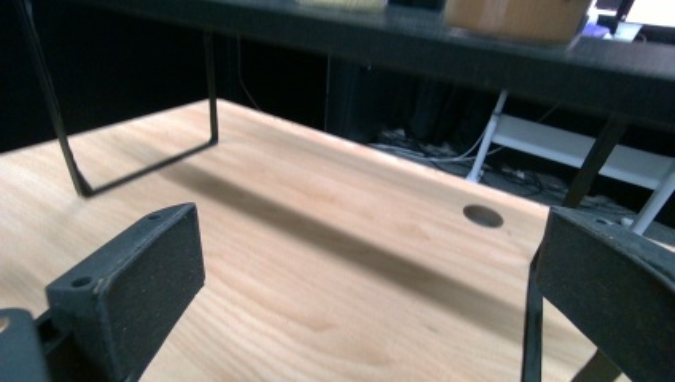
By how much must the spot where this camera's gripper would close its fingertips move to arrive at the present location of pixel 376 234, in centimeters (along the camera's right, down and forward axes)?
(3.4, 4.1, 26.4)

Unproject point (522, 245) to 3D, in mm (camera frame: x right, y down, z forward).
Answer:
(209, 62, 387)

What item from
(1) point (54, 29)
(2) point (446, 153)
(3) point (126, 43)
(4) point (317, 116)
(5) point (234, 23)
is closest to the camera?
(5) point (234, 23)

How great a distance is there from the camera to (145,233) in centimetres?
7.2

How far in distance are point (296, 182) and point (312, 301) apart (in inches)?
7.76

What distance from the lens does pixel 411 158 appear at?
2.016 meters

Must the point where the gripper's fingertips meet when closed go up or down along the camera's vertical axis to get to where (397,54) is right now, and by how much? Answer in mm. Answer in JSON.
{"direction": "up", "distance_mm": 65}

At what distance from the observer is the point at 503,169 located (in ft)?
6.446

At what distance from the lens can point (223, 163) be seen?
47.5cm

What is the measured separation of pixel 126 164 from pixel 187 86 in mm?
1081

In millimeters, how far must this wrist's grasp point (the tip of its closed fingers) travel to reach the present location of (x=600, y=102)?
92

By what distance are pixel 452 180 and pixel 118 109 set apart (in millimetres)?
1183

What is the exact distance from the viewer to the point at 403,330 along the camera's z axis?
10.83 inches

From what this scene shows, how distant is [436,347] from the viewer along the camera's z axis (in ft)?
0.867

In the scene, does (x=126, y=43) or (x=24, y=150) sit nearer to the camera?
(x=24, y=150)

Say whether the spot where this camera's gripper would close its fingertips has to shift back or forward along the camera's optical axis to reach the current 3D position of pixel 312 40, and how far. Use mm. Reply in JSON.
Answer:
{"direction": "forward", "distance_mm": 52}

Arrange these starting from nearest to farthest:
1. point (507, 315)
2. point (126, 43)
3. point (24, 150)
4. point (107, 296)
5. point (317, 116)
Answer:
point (107, 296), point (507, 315), point (24, 150), point (126, 43), point (317, 116)

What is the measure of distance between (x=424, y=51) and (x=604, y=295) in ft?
0.355

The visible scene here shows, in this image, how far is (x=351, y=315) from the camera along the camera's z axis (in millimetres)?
282

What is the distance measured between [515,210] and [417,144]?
1767 mm

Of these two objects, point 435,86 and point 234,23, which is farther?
point 435,86

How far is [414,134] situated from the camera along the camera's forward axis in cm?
215.9

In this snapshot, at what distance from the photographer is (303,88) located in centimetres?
151.2

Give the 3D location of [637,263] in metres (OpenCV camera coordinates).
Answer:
(0.055, 0.013, 0.062)

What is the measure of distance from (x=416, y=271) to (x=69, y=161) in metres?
0.368

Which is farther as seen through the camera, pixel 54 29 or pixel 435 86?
pixel 435 86

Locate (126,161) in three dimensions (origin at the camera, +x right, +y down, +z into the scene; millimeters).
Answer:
(-277, -39, 453)
